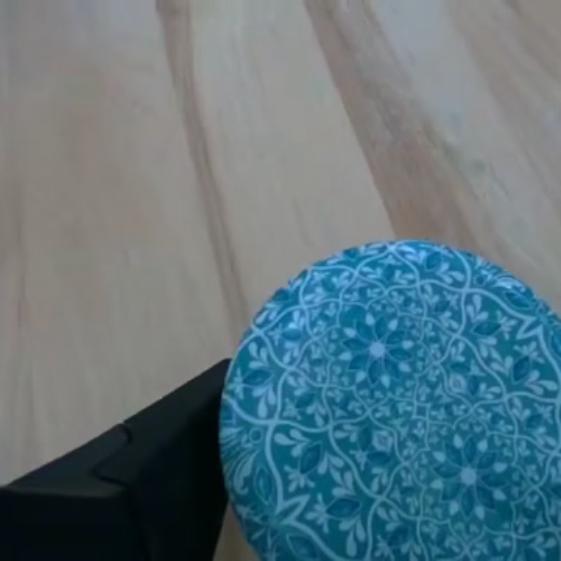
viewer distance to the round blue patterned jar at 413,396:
78 mm
